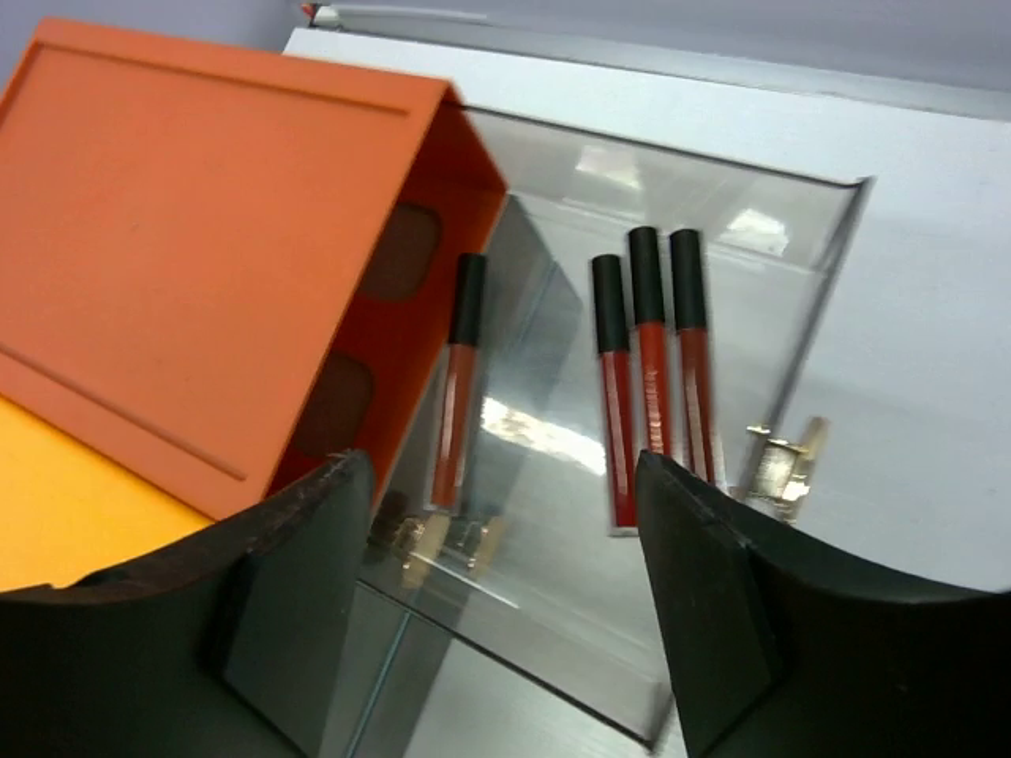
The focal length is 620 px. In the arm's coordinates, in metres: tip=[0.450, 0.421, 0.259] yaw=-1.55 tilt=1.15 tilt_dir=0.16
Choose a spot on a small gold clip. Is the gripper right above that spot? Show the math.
Small gold clip: at (785, 458)
Going straight down, the gripper lands at: (634, 517)
Offset right in the picture: about 0.069 m
Offset up in the picture: about 0.005 m
Picture right, in the arm's axes = (cos(yaw), sin(yaw)) = (cos(-1.55), sin(-1.55)) = (0.021, -1.000)
Picture up, in the arm's axes = (-sin(yaw), cos(yaw)) = (1.000, 0.021)
Move = offset right * picture right + offset up * picture up = 0.069 * (0.021, -1.000) + 0.005 * (1.000, 0.021) = (0.006, -0.069) m
Target = tip + move = (0.450, 0.421) + (0.006, -0.069) = (0.456, 0.352) m
Length of the move = sqrt(0.006^2 + (-0.069)^2) = 0.069 m
Lined up (within 0.02 m)? 0.069 >= 0.02, so no
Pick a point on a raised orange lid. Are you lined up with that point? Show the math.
Raised orange lid: at (221, 255)
Going straight down, the gripper lands at: (634, 517)
Offset right in the picture: about -0.112 m
Offset up in the picture: about 0.083 m
Picture right, in the arm's axes = (cos(yaw), sin(yaw)) = (cos(-1.55), sin(-1.55)) = (0.021, -1.000)
Picture up, in the arm's axes = (-sin(yaw), cos(yaw)) = (1.000, 0.021)
Move = offset right * picture right + offset up * picture up = -0.112 * (0.021, -1.000) + 0.083 * (1.000, 0.021) = (0.081, 0.114) m
Target = tip + move = (0.450, 0.421) + (0.081, 0.114) = (0.531, 0.535) m
Length of the move = sqrt(0.081^2 + 0.114^2) = 0.140 m
Lined up (within 0.02 m)? 0.140 >= 0.02, so no
